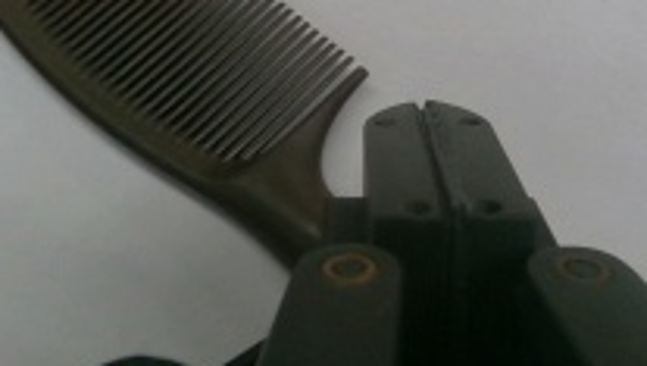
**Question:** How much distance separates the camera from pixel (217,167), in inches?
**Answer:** Somewhere near 6.0 inches.

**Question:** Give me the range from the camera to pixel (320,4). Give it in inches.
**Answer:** That's 6.5 inches.

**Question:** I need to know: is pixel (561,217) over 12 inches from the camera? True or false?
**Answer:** False

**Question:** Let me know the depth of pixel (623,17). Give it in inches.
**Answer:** The depth is 6.4 inches.

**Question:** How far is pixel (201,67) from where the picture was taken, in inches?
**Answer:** 6.3 inches, roughly.

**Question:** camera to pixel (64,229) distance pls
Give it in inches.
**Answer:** Around 6.3 inches.

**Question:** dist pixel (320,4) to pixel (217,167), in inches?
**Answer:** About 1.9 inches.

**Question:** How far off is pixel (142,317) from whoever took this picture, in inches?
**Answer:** Looks like 6.3 inches.

